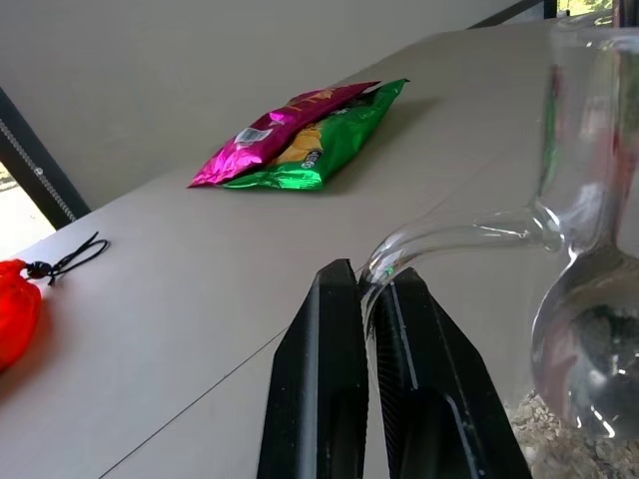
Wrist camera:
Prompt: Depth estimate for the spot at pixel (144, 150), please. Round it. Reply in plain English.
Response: The distance from the camera to the spot at pixel (144, 150) is 73cm.

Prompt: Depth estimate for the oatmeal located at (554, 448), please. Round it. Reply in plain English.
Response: The distance from the camera to the oatmeal located at (554, 448) is 11cm.

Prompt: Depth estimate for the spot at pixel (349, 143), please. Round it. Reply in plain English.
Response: The distance from the camera to the spot at pixel (349, 143) is 37cm.

